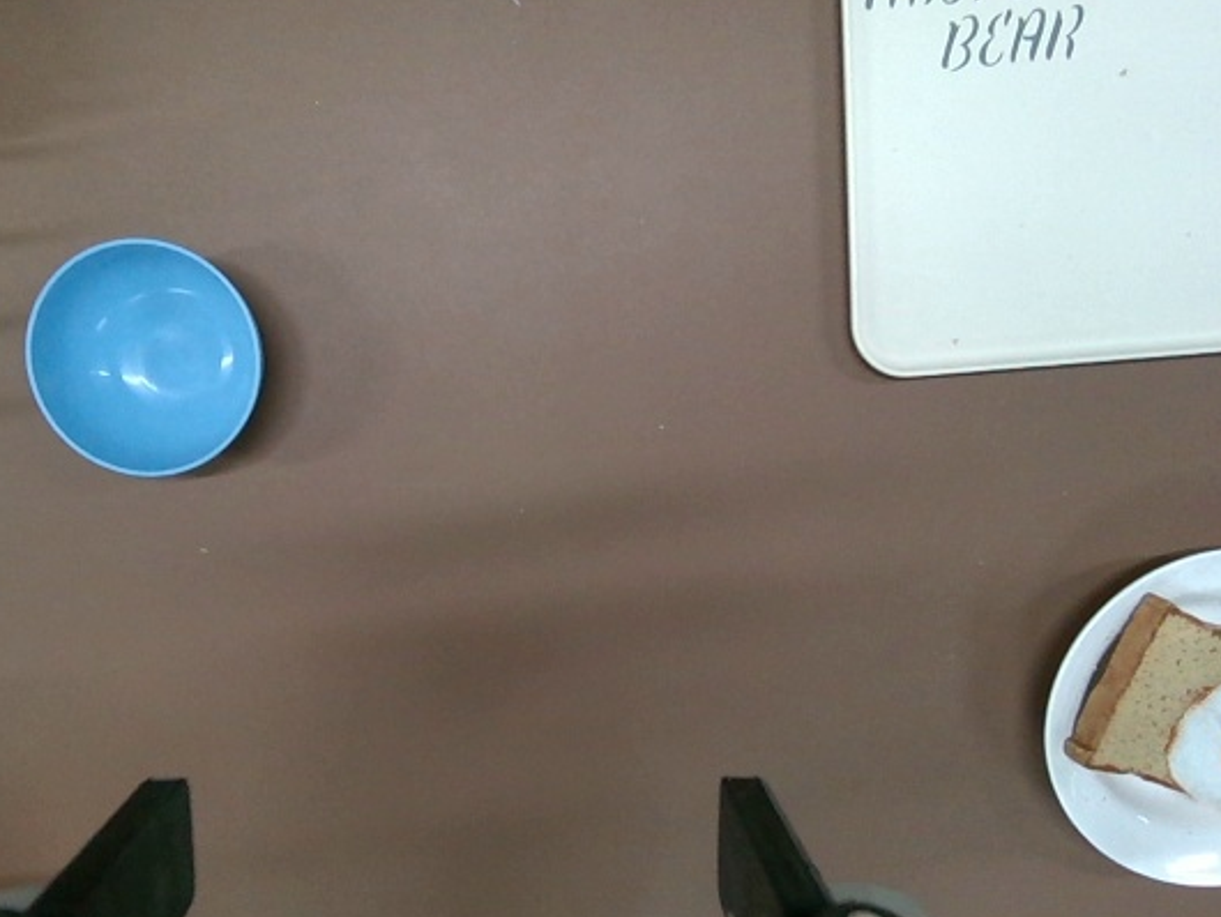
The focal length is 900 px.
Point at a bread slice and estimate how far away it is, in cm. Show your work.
Location: (1169, 655)
Edges: (1119, 771), (1200, 621)
Size in pixels = sqrt((1200 - 1119)**2 + (771 - 621)**2) = 170 px
Physical size ~ 10.4 cm
Depth = focal length * physical size / size in pixels = 900 * 10.4 / 170 = 55.1 cm
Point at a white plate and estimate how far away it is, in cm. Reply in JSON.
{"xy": [1176, 839], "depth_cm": 57.0}
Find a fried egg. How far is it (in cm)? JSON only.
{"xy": [1206, 754], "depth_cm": 55.2}
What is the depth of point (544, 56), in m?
0.53
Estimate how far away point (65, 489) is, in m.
0.57
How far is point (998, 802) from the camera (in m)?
0.59
